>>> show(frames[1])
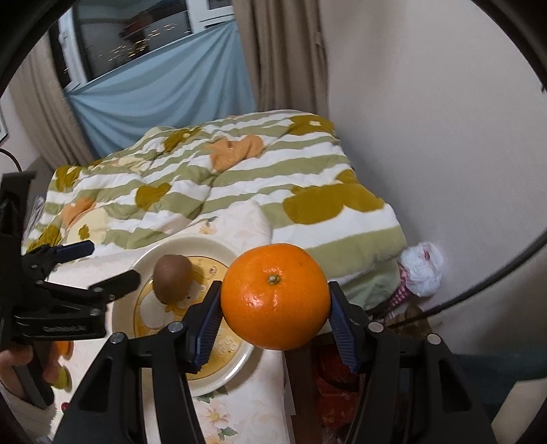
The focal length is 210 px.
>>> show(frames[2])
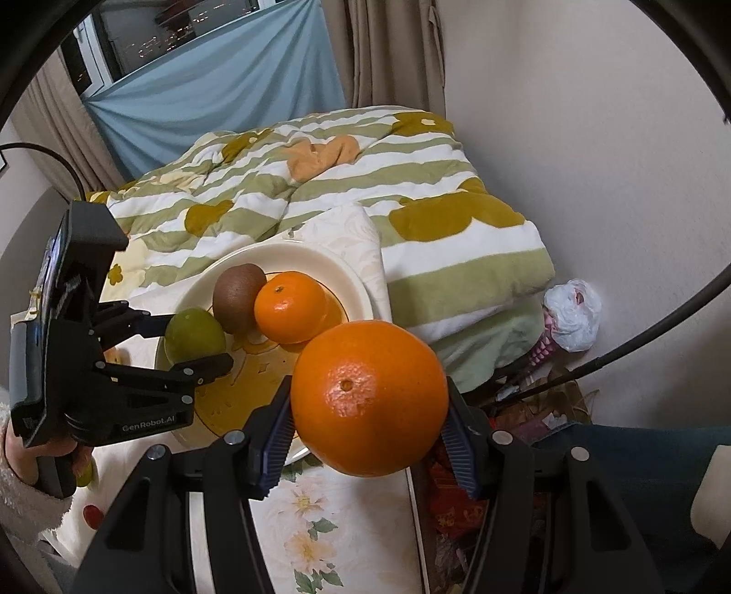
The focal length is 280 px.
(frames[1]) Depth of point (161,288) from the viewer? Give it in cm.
The camera is 21.4 centimetres from point (161,288).
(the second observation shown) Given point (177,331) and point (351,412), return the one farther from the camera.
Point (177,331) is further.
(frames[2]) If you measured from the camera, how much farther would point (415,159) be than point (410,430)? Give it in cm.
56.0 centimetres farther.
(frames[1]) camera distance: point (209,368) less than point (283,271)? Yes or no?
No
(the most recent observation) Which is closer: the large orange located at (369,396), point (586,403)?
It's the large orange located at (369,396).
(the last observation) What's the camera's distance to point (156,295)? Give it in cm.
Somewhere near 29.2 centimetres.
